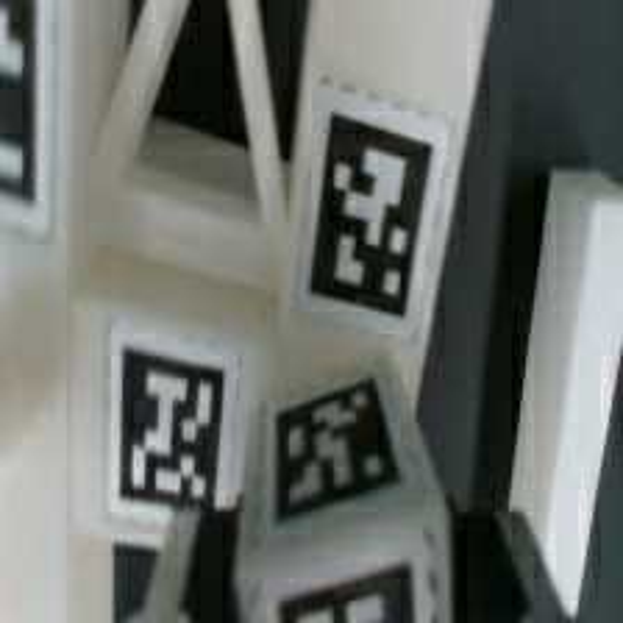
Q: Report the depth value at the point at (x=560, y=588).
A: 0.199 m
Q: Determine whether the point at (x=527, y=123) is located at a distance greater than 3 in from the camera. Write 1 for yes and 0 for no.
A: 1
